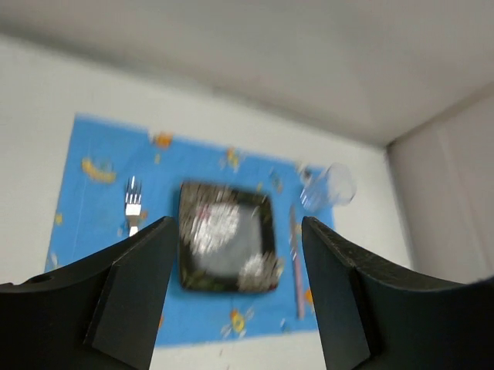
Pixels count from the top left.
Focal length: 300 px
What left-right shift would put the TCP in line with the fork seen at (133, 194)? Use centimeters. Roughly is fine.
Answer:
18 centimeters to the left.
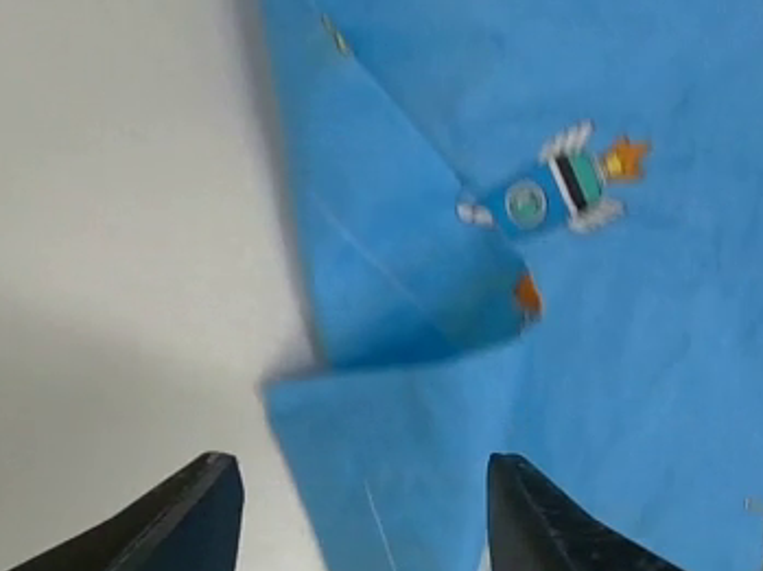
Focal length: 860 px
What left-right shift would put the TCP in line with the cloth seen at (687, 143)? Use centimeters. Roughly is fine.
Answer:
9 centimeters to the right.
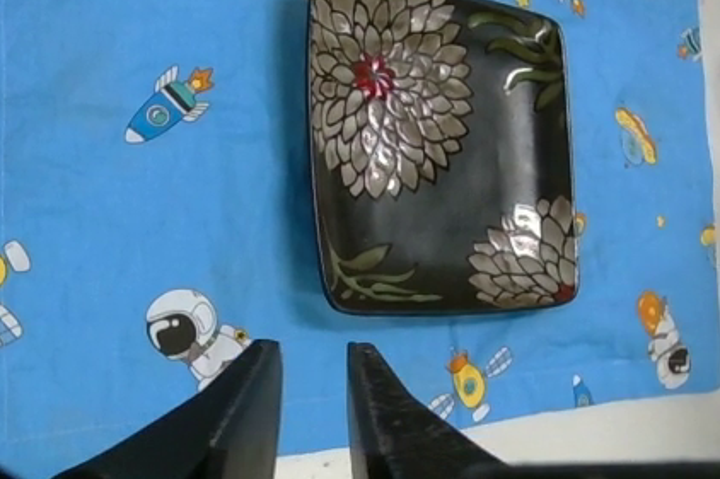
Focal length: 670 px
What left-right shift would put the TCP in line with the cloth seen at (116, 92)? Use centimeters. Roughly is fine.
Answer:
10 centimeters to the left.
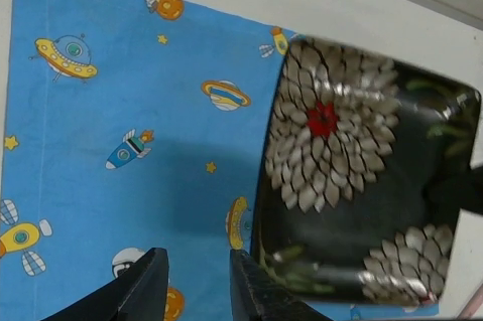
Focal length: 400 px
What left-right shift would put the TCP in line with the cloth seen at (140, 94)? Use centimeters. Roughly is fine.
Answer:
6 centimeters to the left.
